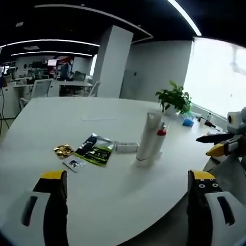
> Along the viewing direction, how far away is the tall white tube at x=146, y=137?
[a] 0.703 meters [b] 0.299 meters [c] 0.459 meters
b
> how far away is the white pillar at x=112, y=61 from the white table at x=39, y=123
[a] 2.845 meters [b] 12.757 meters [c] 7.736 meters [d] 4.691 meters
a
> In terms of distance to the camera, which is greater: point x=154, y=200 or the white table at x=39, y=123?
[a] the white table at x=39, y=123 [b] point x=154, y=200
a
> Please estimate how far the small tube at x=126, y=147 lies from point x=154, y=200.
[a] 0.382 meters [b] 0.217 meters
b
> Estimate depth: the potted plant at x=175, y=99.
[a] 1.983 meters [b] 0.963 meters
b
